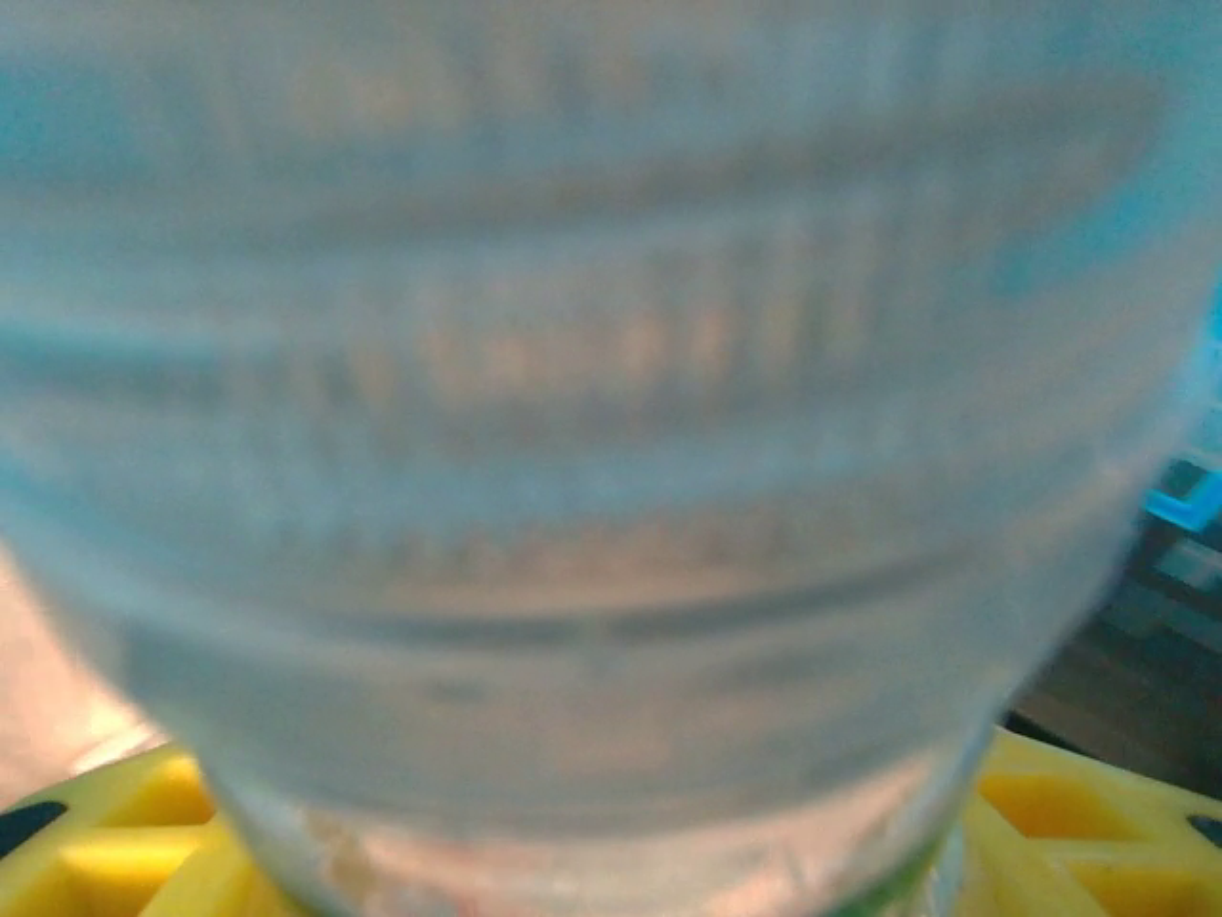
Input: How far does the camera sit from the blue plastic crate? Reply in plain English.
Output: The blue plastic crate is at a depth of 52 cm.
